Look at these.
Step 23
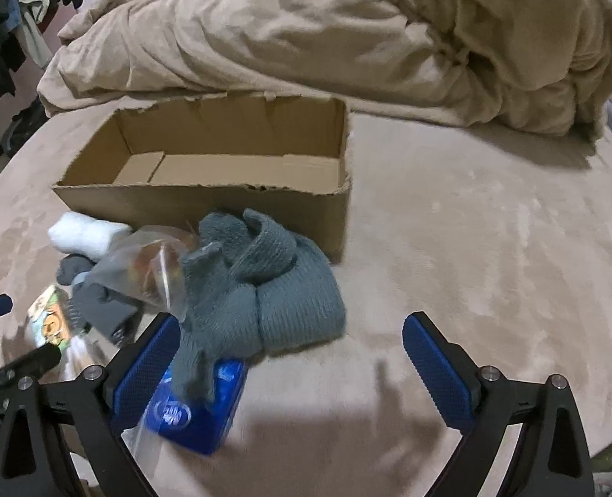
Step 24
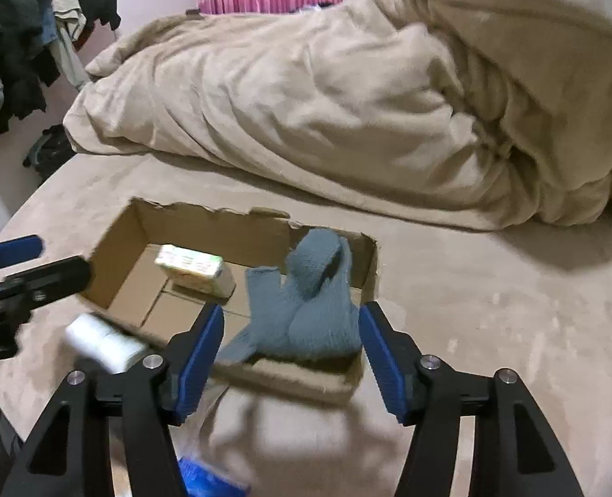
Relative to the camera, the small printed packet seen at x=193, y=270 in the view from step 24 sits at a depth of 22.1 cm.
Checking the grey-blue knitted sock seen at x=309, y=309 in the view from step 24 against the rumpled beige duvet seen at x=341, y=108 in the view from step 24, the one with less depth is the grey-blue knitted sock.
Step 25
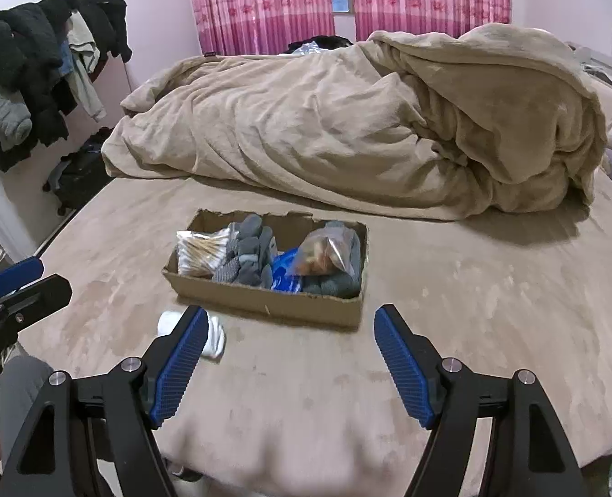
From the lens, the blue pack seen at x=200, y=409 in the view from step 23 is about 14.0 cm away.
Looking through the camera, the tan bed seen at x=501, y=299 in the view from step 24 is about 25.2 cm away.
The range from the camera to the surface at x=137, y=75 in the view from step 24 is 36.1 cm.
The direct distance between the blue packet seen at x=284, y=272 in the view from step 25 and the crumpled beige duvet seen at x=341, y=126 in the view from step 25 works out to 25.3 cm.
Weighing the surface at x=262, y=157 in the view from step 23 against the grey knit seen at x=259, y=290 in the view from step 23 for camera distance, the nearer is the grey knit seen at x=259, y=290 in the view from step 23.
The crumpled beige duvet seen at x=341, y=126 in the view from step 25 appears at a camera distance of 42.3 cm.
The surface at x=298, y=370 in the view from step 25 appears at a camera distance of 30.0 cm.
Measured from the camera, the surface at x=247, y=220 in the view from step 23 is 16.5 cm away.
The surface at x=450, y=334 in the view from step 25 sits 31.2 cm from the camera.
